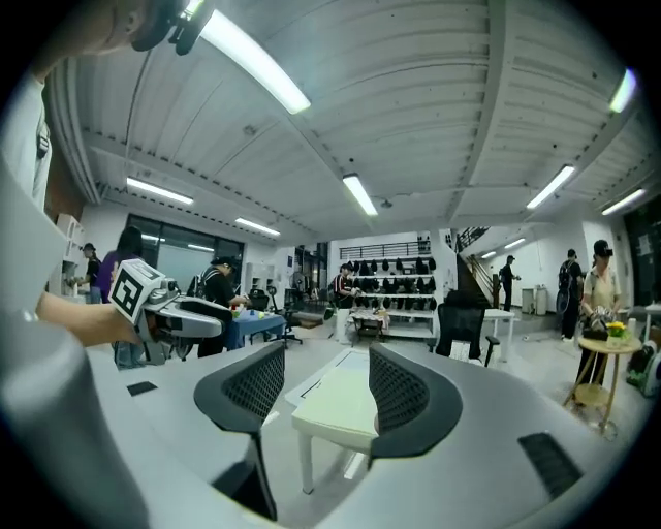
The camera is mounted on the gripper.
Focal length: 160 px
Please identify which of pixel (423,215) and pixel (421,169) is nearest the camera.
pixel (421,169)
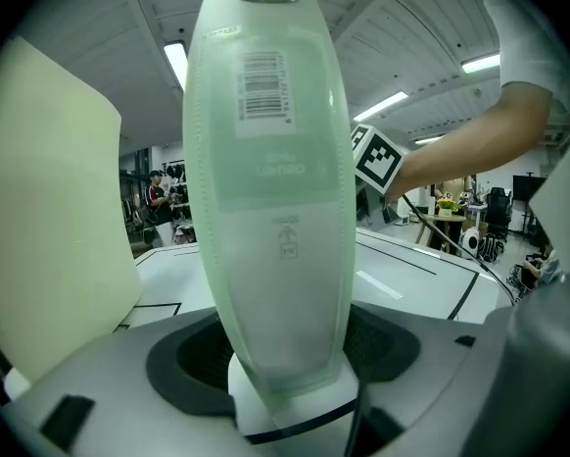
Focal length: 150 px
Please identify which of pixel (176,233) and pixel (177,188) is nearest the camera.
pixel (176,233)
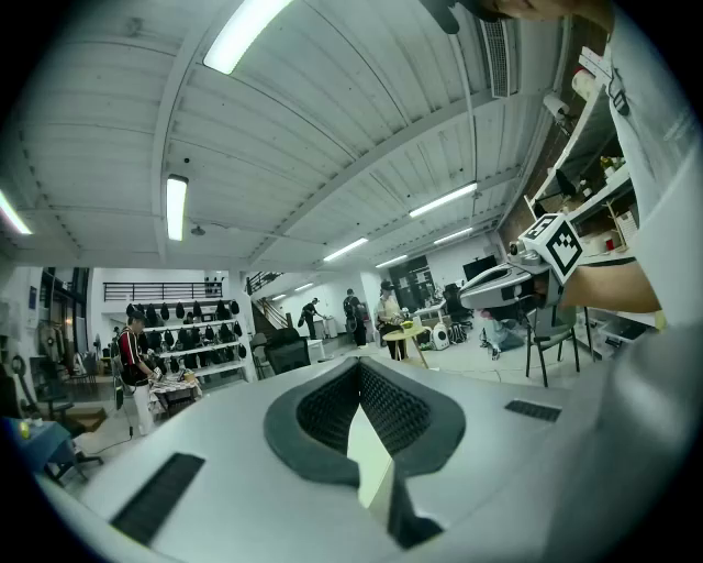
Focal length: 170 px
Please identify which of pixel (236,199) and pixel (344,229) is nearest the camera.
pixel (236,199)
